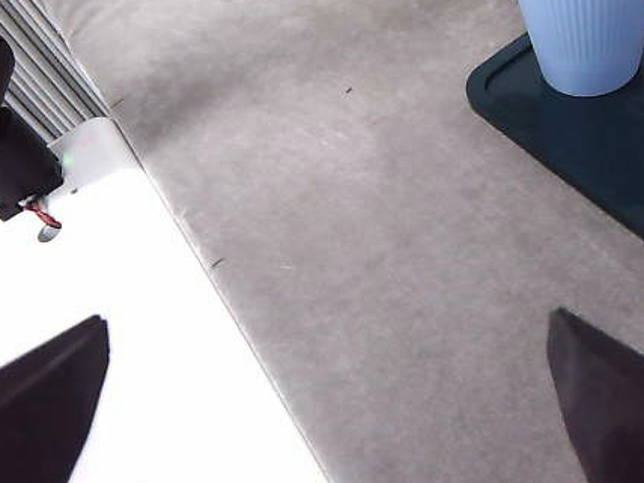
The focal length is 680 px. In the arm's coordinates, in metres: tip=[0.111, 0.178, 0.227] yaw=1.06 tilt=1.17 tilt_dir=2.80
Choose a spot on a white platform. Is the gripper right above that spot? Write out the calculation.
White platform: pixel (193, 450)
Spot straight below the gripper: below the picture
Error right in the picture ≈ -0.155 m
Error up in the picture ≈ 0.077 m
Picture right, in the arm's axes = (cos(yaw), sin(yaw)) = (cos(1.06), sin(1.06)) = (0.489, 0.872)
Picture up, in the arm's axes = (-sin(yaw), cos(yaw)) = (-0.872, 0.489)
Move = error right × picture right + error up × picture up = -0.155 × (0.489, 0.872) + 0.077 × (-0.872, 0.489) = (-0.143, -0.098) m
Target = tip + move = (0.111, 0.178) + (-0.143, -0.098) = (-0.032, 0.080) m
Distance to move = √((-0.143)² + (-0.098)²) = 0.173 m
Lined up (within 0.02 m)? 0.173 ≥ 0.02, so no
